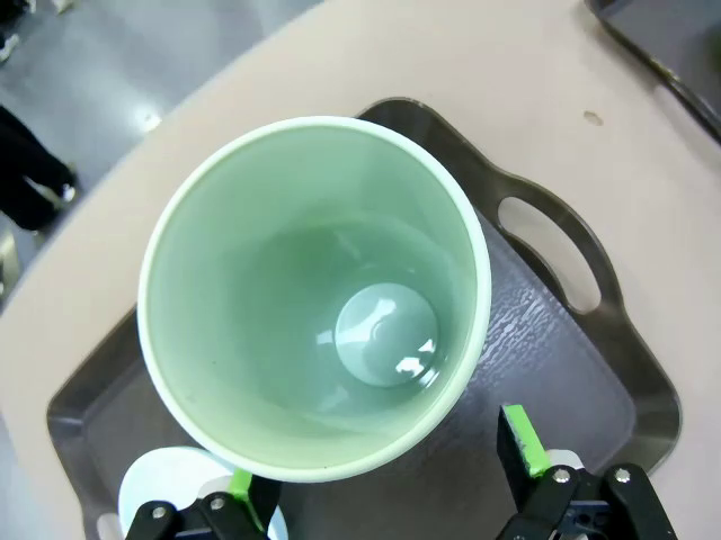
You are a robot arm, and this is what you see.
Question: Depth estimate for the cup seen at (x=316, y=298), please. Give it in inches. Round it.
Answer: About 7 inches from the camera.

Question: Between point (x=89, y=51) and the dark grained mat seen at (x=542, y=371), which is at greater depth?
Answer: Point (x=89, y=51) is further.

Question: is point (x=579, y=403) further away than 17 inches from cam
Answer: No.

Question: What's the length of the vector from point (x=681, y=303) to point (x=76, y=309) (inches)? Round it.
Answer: 18 inches or so.

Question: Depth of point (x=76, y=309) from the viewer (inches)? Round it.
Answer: Point (x=76, y=309) sits about 10 inches away.

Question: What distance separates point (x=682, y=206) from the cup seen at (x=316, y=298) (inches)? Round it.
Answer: Just about 11 inches.

